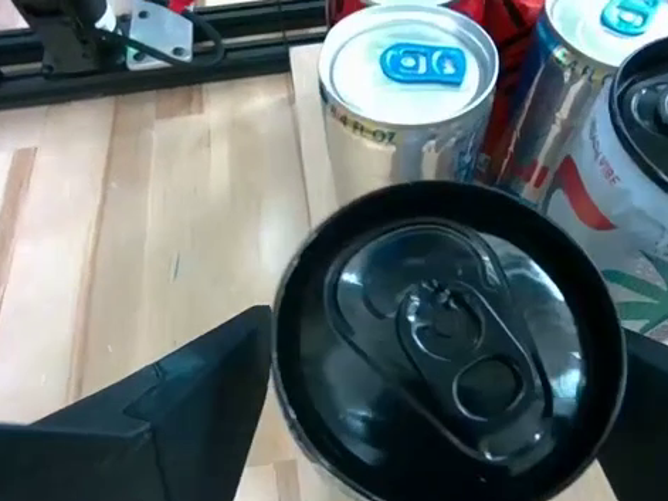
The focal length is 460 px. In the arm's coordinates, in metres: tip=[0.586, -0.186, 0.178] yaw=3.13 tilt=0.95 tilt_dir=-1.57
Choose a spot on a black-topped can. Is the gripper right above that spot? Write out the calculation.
Black-topped can: at (450, 349)
Spot straight below the gripper: (424, 329)
Offset right in the picture ≈ 0.002 m
Offset up in the picture ≈ -0.015 m
Picture right, in the arm's axes = (cos(yaw), sin(yaw)) = (cos(3.13), sin(3.13)) = (-1.000, 0.012)
Picture up, in the arm's axes = (-sin(yaw), cos(yaw)) = (-0.012, -1.000)
Move = offset right * picture right + offset up * picture up = 0.002 * (-1.000, 0.012) + (-0.015) * (-0.012, -1.000) = (-0.002, 0.015) m
Goal = tip + move = (0.586, -0.186) + (-0.002, 0.015) = (0.584, -0.171) m
Length of the move = sqrt((-0.002)^2 + 0.015^2) = 0.015 m
Lined up (within 0.02 m)? 0.015 < 0.02, so yes
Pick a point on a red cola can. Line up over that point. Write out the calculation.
Red cola can: at (514, 40)
Spot straight below the gripper: (424, 329)
Offset right in the picture ≈ 0.042 m
Offset up in the picture ≈ 0.122 m
Picture right, in the arm's axes = (cos(yaw), sin(yaw)) = (cos(3.13), sin(3.13)) = (-1.000, 0.012)
Picture up, in the arm's axes = (-sin(yaw), cos(yaw)) = (-0.012, -1.000)
Move = offset right * picture right + offset up * picture up = 0.042 * (-1.000, 0.012) + 0.122 * (-0.012, -1.000) = (-0.043, -0.121) m
Goal = tip + move = (0.586, -0.186) + (-0.043, -0.121) = (0.543, -0.307) m
Length of the move = sqrt((-0.043)^2 + (-0.121)^2) = 0.128 m
Lined up before moving (within 0.02 m)? 0.128 >= 0.02, so no
